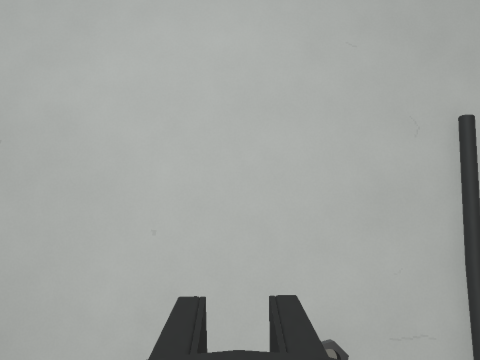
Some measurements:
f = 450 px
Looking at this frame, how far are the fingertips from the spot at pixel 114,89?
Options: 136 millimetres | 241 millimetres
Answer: 136 millimetres
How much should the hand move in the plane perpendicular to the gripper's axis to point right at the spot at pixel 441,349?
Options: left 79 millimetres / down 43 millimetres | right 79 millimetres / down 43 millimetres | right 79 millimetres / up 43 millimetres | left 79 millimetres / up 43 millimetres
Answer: right 79 millimetres / down 43 millimetres
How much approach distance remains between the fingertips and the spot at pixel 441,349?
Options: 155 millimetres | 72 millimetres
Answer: 72 millimetres
